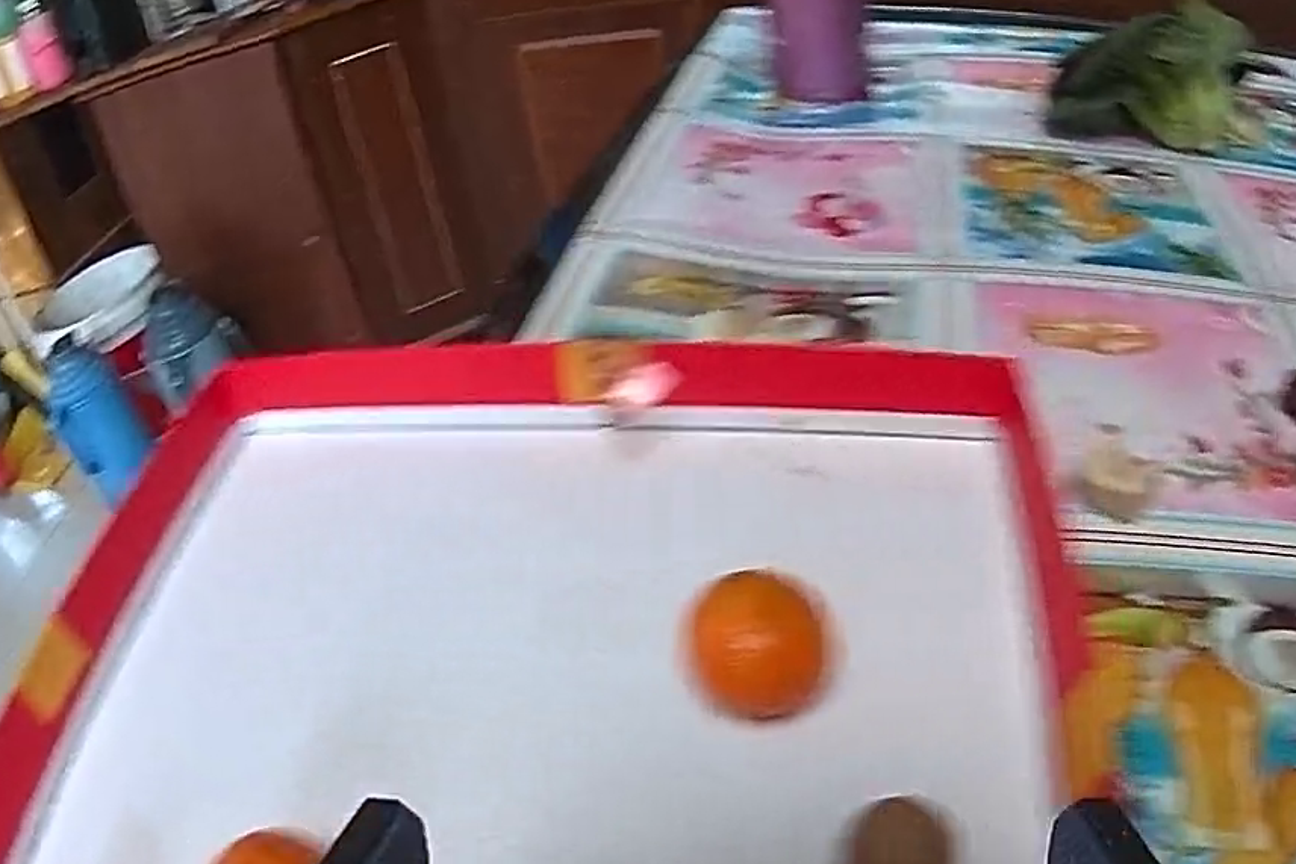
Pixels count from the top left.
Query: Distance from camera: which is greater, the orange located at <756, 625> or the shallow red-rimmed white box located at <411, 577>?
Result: shallow red-rimmed white box
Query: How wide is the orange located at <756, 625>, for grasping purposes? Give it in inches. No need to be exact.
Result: 1
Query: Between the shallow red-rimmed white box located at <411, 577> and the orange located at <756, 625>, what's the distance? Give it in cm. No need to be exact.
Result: 11
